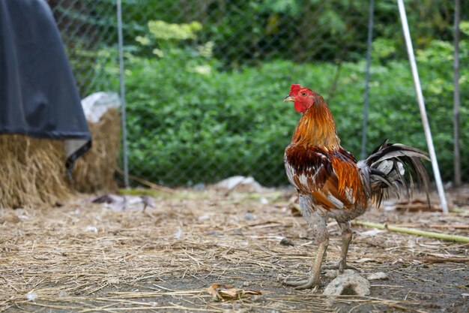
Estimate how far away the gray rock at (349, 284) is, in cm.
212.1
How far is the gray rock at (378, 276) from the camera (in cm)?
234.6
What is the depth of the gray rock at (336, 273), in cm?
243.0
